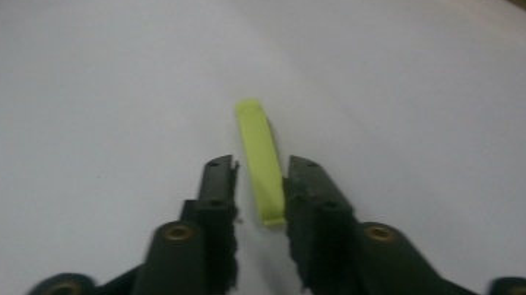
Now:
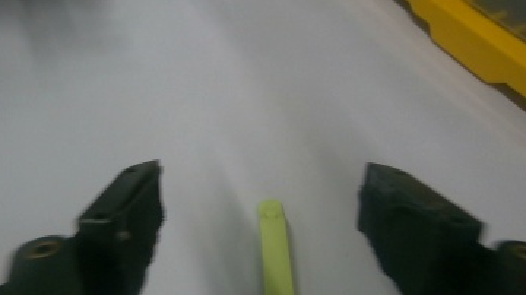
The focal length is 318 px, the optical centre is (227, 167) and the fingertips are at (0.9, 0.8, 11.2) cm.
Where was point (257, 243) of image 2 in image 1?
[240, 142]
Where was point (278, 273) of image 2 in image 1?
[262, 168]
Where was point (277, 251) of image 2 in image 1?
[259, 146]
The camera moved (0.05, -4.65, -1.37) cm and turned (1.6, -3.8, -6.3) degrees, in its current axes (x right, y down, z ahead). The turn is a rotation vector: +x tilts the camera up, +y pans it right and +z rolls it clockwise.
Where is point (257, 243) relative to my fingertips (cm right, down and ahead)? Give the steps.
In image 1: (240, 142)
Lens distortion: small
With the camera's turn undone = (240, 142) rotated by (-1.6, 3.8, 6.3) degrees = (263, 154)
Disparity in y = 154 - 243 = -89 px
Pixels from centre = 154 - 167 = -13 px
Depth = (focal length × move down - pixels from centre × move ahead) / disparity = (318 × (-4.65) - (-13) × (-1.37)) / (-89) = (-1478.7 - 17.81) / (-89) = -1496.51 / (-89) = 16.8 cm
Right of the camera = (x - centre x) × depth / focal length = (257 - 227) × 16.8 / 318 = 1.6 cm
Down from the camera = (y - centre y) × depth / focal length = (243 - 167) × 16.8 / 318 = 4.0 cm
Offset = (right, down, depth) - fingertips = (1.6, 4.0, 16.8) - (0.9, 0.8, 11.2) = (0.7, 3.2, 5.6) cm
Would the fingertips close on that exact spot? no
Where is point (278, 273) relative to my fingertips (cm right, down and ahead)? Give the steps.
In image 1: (262, 168)
Lens distortion: small
With the camera's turn undone = (262, 168) rotated by (-1.6, 3.8, 6.3) degrees = (283, 182)
Disparity in y = 182 - 273 = -91 px
Pixels from centre = 182 - 167 = 15 px
Depth = (focal length × move down - pixels from centre × move ahead) / disparity = (318 × (-4.65) - 15 × (-1.37)) / (-91) = (-1478.7 - (-20.55)) / (-91) = -1458.15 / (-91) = 16.0 cm
Right of the camera = (x - centre x) × depth / focal length = (278 - 227) × 16.0 / 318 = 2.6 cm
Down from the camera = (y - centre y) × depth / focal length = (273 - 167) × 16.0 / 318 = 5.3 cm
Offset = (right, down, depth) - fingertips = (2.6, 5.3, 16.0) - (0.9, 0.8, 11.2) = (1.7, 4.5, 4.8) cm
Would the fingertips close on that exact spot? no
